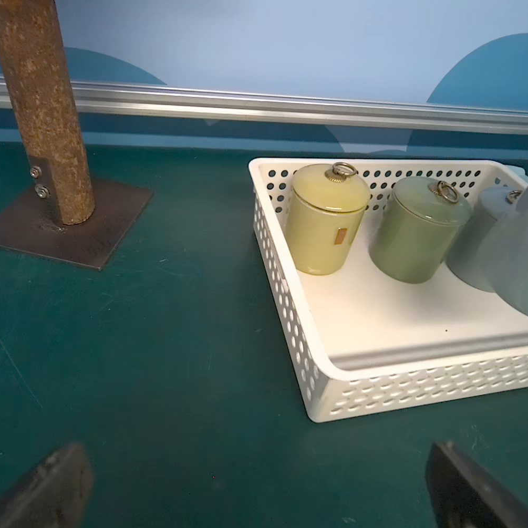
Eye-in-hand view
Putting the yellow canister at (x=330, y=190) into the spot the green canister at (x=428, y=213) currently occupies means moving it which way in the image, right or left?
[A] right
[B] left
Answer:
A
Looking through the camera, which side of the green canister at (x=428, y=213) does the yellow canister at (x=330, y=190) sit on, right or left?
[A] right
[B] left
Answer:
B
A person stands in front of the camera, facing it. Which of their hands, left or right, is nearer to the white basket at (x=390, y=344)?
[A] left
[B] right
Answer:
A
